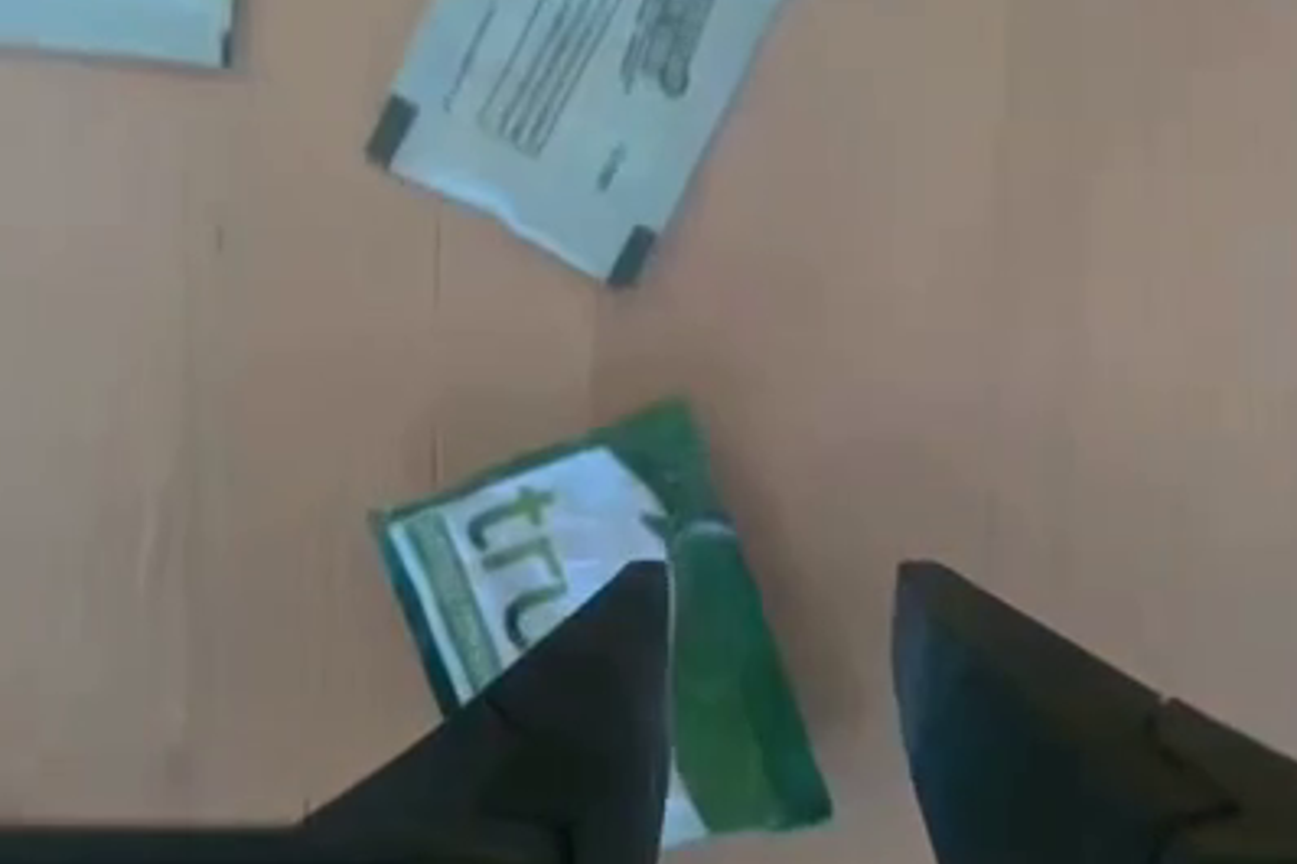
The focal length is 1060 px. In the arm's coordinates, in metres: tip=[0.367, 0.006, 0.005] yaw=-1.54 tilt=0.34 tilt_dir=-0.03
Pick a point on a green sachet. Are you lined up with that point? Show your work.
Green sachet: pixel (738, 660)
Spot straight below the gripper: (748, 603)
Error right in the image ≈ -0.001 m
Error up in the image ≈ -0.007 m
Image right, in the arm's axes = (cos(yaw), sin(yaw)) = (cos(-1.54), sin(-1.54)) = (0.031, -1.000)
Image up, in the arm's axes = (-sin(yaw), cos(yaw)) = (1.000, 0.031)
Move = error right × image right + error up × image up = -0.001 × (0.031, -1.000) + (-0.007) × (1.000, 0.031) = (-0.007, 0.001) m
Goal = tip + move = (0.367, 0.006) + (-0.007, 0.001) = (0.360, 0.007) m
Distance to move = √((-0.007)² + 0.001²) = 0.007 m
Lined up (within 0.02 m)? 0.007 < 0.02, so yes
